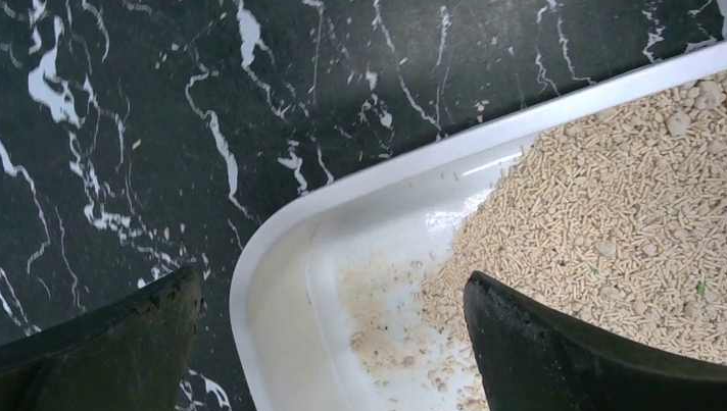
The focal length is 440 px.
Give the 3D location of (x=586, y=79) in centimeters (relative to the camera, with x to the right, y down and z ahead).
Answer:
(10.9, -6.2, 22.3)

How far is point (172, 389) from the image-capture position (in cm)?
11.8

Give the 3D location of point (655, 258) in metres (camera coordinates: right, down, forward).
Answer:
(0.145, 0.027, 0.226)

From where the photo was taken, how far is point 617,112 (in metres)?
0.214

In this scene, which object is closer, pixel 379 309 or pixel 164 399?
pixel 164 399

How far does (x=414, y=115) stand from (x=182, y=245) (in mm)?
160

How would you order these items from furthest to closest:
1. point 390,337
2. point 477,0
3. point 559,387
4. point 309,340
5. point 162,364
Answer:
point 390,337, point 309,340, point 477,0, point 162,364, point 559,387

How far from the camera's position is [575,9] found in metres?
0.216

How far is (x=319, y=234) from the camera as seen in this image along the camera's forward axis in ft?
0.817

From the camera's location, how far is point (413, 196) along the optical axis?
242 millimetres

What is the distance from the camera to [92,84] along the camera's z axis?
0.805ft

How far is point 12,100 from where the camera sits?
0.252 meters

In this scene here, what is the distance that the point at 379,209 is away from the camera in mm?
245

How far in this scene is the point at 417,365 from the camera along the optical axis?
0.270m

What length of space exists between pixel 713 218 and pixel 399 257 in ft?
0.499

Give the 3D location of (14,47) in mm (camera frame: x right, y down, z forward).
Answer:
(-201, -91, 244)

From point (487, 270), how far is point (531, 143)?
2.80 inches

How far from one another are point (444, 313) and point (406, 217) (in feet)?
0.199

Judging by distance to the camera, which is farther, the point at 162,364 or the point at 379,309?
the point at 379,309

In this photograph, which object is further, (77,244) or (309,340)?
(77,244)

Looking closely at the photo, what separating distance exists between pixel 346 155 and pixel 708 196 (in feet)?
0.576

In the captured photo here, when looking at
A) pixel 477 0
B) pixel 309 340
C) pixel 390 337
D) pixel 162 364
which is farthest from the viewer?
pixel 390 337

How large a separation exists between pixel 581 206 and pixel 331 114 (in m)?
0.137
